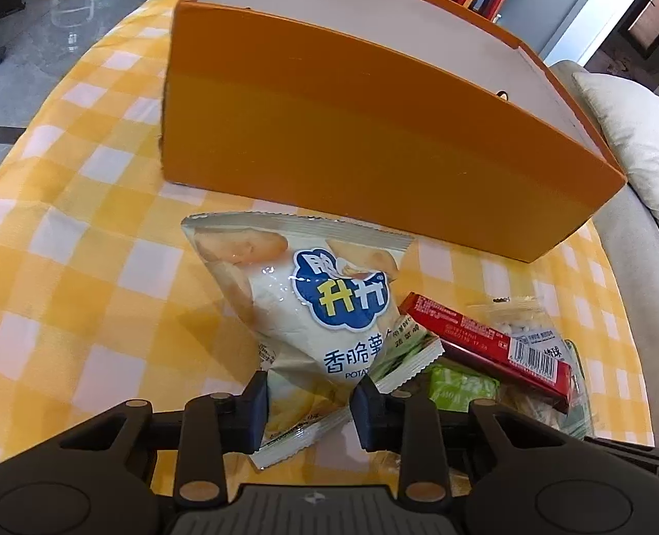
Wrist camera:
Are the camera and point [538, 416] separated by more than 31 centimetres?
nope
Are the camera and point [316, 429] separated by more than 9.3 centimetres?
yep
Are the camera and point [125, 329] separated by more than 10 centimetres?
yep
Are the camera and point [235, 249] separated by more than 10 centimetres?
yep
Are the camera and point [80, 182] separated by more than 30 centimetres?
nope
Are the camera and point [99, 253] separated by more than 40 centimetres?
nope
